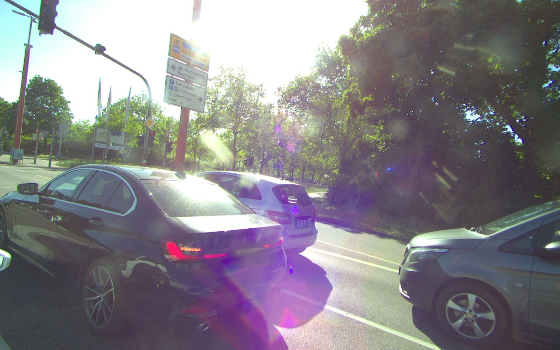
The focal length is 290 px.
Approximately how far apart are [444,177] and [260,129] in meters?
23.8

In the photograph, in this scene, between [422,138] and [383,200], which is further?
[383,200]

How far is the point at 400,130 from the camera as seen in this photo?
38.6ft

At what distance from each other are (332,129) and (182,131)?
107ft

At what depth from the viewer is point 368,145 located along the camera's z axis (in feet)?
52.4

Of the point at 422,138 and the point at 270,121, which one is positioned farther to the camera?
the point at 270,121

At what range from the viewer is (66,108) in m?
54.9

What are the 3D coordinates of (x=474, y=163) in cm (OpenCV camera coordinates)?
(999, -94, 1489)

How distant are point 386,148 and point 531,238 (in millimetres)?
11062

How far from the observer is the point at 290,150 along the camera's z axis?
31.4 meters

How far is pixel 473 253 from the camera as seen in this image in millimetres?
3328

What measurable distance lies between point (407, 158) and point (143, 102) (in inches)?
1463

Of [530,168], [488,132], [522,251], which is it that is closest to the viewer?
[522,251]

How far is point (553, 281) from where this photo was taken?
2914mm

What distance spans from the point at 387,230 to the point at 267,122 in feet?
81.9

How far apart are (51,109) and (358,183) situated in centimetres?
6305

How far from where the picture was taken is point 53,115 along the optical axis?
179 ft

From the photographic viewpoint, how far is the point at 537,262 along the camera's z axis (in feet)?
9.91

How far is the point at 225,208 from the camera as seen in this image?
326 centimetres

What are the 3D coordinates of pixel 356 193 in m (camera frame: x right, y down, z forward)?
(4.22, 0.59, 16.14)

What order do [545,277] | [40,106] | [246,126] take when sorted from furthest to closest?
[40,106] > [246,126] > [545,277]

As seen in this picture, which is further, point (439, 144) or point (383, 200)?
point (383, 200)

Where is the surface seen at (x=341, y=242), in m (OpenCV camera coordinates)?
(1.82, 1.75, 8.72)
